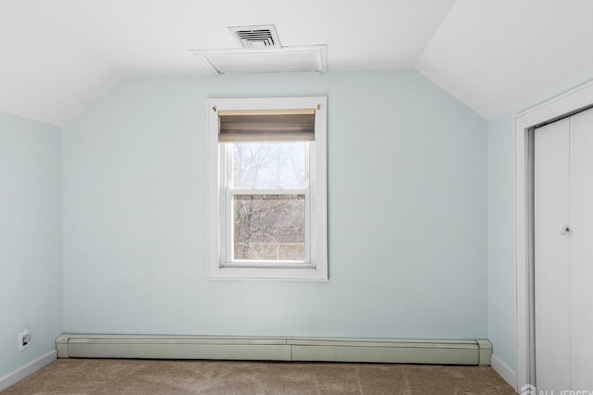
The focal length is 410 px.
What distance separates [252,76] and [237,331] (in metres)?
2.14

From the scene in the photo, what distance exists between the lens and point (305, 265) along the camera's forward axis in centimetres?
344

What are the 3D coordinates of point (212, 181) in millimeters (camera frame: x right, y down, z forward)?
(-701, -129, 3425)

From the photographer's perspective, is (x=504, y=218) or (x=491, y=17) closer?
(x=491, y=17)

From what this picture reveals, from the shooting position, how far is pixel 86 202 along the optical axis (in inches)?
138

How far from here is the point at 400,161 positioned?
10.9 ft

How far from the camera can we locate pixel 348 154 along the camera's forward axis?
337cm

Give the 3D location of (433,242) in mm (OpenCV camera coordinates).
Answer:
(1126, 365, 3315)

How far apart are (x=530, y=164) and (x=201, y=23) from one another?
233 cm

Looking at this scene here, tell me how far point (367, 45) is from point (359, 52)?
4.9 inches

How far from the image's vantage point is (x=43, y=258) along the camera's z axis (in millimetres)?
3298

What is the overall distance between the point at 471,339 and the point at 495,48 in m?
2.23

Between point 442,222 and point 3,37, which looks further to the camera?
point 442,222

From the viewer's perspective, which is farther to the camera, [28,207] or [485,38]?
[28,207]

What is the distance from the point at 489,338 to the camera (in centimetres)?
325

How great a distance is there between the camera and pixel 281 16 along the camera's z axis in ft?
8.11

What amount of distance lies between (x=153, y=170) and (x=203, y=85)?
0.84 m

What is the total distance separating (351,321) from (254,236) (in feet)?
3.56

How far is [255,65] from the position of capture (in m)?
3.27

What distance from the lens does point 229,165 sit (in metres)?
3.54

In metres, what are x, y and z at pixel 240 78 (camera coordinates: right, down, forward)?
(-0.47, -1.00, 3.45)
